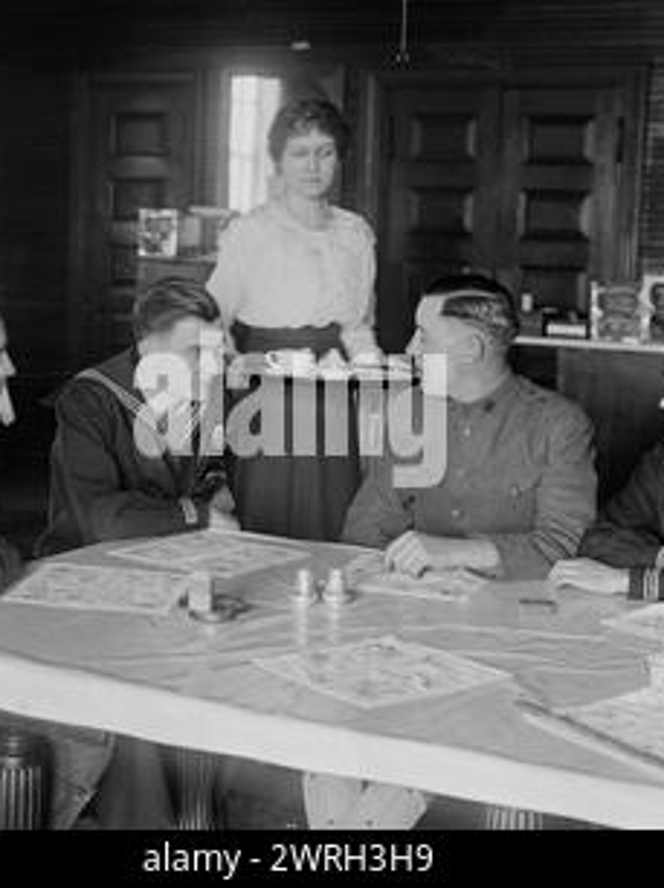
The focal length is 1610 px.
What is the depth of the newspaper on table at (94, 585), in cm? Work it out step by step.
Opposite edges: (17, 582), (182, 594)
Physical size ≈ 32.7 cm
Size in the image = √((182 - 17)² + (594 - 582)²) = 165 px
Depth = focal length × physical size / size in the image = 1610 × 32.7 / 165 = 319.1 cm
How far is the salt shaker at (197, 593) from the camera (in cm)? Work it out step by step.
Opposite edges: (200, 571), (200, 616)
Physical size ≈ 8.3 cm
Size in the image = 616 - 571 = 45 px
Depth = focal length × physical size / size in the image = 1610 × 8.3 / 45 = 297.0 cm
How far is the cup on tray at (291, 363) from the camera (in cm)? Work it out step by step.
Opposite edges: (266, 363), (317, 363)
Physical size ≈ 16.8 cm
Size in the image = 317 - 266 = 51 px
Depth = focal length × physical size / size in the image = 1610 × 16.8 / 51 = 530.4 cm
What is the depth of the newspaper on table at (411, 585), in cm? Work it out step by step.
Opposite edges: (344, 568), (485, 583)
Physical size ≈ 29.1 cm
Size in the image = √((485 - 344)² + (583 - 568)²) = 142 px
Depth = focal length × physical size / size in the image = 1610 × 29.1 / 142 = 329.9 cm
